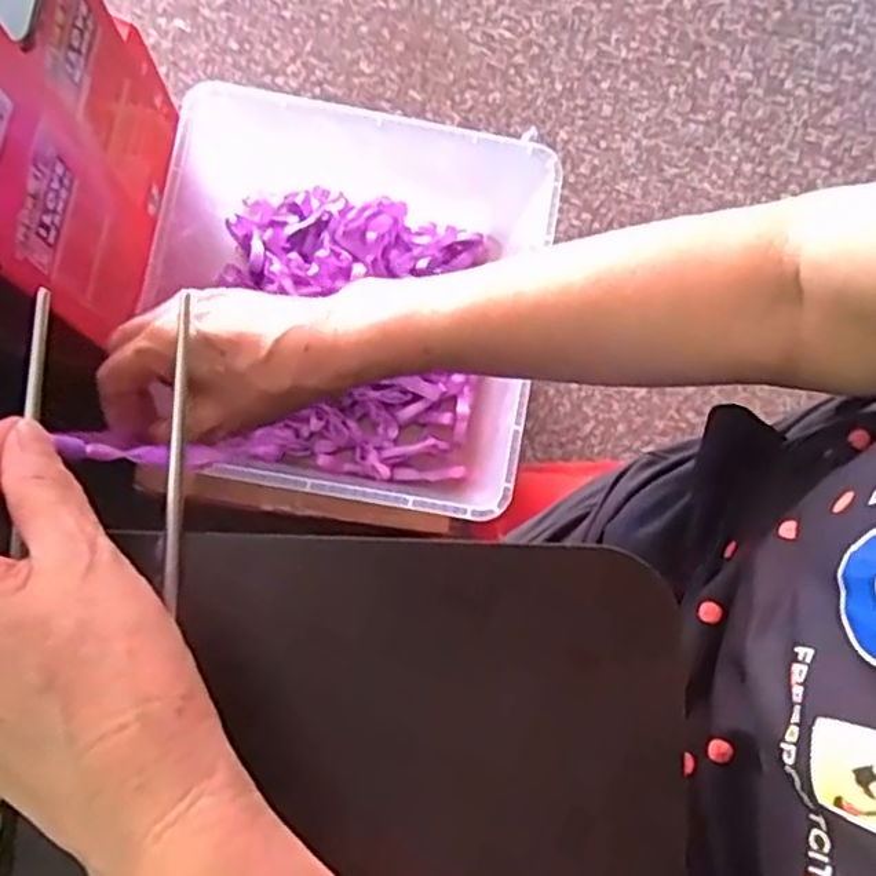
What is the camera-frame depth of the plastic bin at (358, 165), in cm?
69.8
